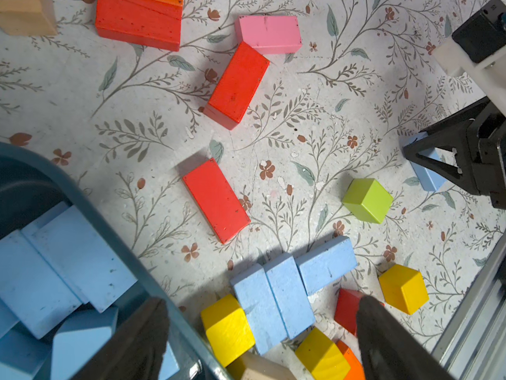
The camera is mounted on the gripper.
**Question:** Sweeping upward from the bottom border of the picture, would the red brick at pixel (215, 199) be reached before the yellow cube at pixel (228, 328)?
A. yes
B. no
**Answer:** B

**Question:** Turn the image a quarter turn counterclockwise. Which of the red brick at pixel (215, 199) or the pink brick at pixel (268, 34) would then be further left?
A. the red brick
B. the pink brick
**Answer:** B

